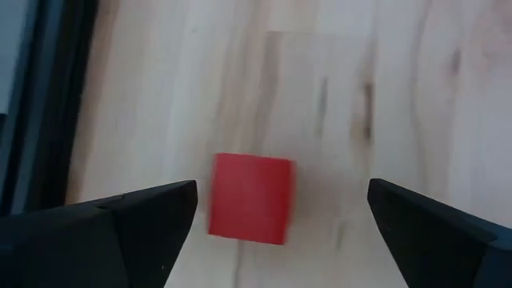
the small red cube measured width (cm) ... 2.8
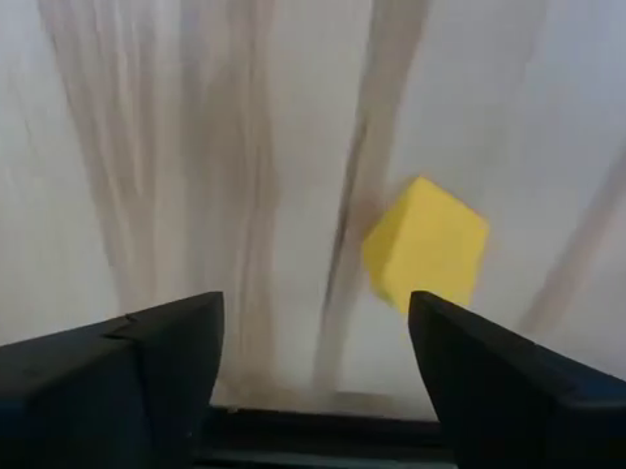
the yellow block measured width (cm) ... 3.6
